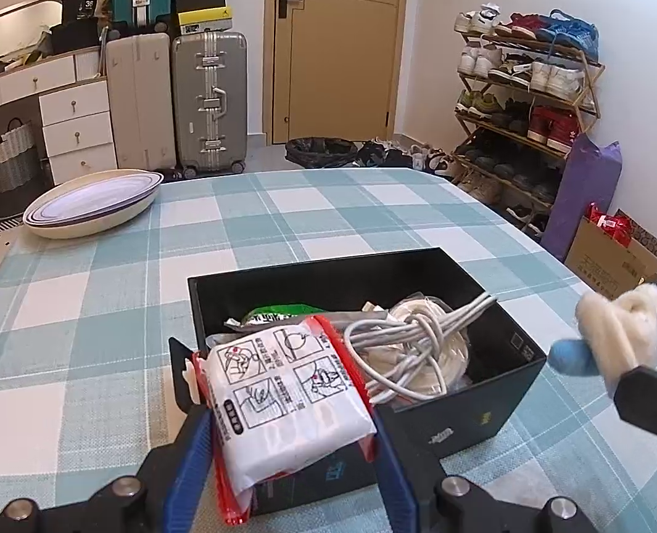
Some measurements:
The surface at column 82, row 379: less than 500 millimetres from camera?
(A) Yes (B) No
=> (A)
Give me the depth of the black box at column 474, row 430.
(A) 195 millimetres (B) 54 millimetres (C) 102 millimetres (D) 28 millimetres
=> (A)
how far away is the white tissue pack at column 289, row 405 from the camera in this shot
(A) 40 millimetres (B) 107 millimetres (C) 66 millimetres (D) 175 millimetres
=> (B)
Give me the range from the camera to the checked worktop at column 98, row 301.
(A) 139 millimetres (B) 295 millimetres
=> (B)
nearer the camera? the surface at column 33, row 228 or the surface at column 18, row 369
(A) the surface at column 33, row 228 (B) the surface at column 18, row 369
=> (B)
